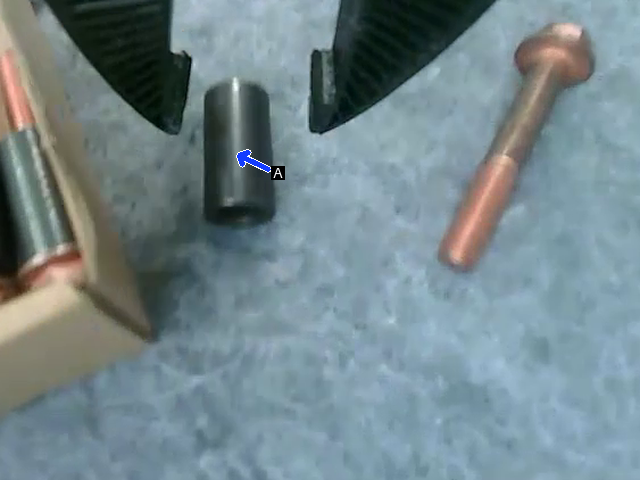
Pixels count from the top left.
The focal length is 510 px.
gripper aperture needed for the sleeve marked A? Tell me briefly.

Somewhere near 17 mm.

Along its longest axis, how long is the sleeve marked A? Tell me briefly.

Somewhere around 38 mm.

